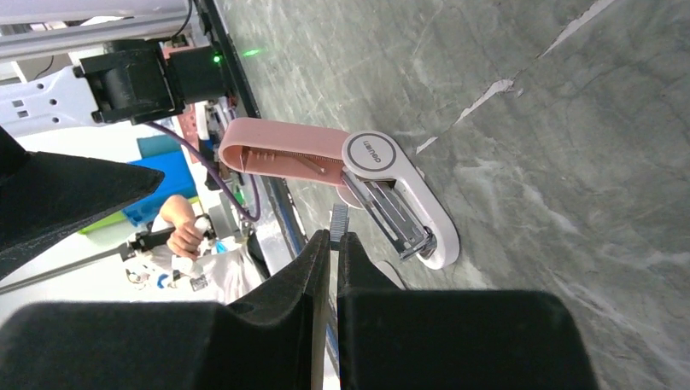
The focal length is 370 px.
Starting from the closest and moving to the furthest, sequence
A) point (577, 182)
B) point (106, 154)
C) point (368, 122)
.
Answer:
point (577, 182), point (368, 122), point (106, 154)

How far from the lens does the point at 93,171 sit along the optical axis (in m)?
0.17

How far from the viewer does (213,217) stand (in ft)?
3.65

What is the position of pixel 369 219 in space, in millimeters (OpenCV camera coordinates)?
(15, 15, 223)

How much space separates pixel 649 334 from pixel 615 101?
2.22 inches

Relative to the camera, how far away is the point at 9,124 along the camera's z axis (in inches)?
14.88

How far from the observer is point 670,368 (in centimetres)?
8.4

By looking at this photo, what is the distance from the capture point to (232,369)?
34 mm

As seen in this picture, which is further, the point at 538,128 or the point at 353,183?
the point at 353,183

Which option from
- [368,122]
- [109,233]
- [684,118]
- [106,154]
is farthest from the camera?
[109,233]

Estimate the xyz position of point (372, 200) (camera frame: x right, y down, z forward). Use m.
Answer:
(0.012, 0.002, 0.161)

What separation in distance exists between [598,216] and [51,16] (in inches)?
34.02

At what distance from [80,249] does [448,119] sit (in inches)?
119.97

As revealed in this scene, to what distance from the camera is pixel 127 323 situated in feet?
0.11

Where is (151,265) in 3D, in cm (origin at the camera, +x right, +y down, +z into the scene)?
(-52.2, 19.1, 100.6)

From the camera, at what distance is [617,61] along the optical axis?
0.07 meters

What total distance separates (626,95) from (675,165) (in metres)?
0.02

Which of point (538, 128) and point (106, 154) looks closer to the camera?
point (538, 128)

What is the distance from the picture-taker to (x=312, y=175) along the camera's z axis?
17.5 cm

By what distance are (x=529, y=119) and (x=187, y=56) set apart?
0.43 m

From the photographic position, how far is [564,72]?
85 millimetres

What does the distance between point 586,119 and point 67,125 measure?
0.47 m

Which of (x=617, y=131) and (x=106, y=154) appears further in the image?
(x=106, y=154)
